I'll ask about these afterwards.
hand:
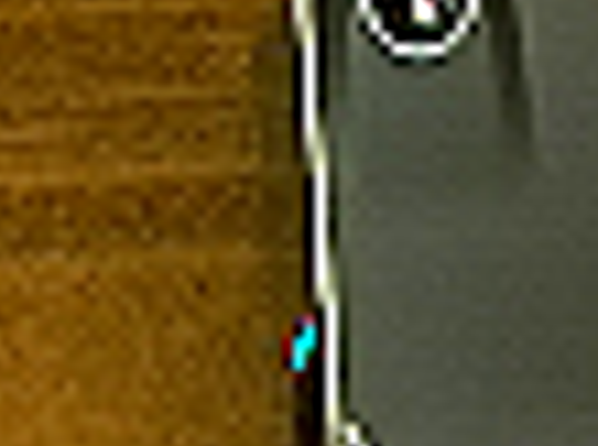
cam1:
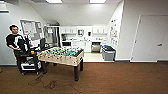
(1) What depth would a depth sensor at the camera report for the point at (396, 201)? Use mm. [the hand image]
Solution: ~443mm
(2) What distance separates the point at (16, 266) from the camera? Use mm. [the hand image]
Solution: ~721mm
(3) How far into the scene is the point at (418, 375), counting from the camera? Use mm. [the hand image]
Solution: ~418mm
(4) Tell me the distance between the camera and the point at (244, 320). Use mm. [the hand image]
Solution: ~711mm
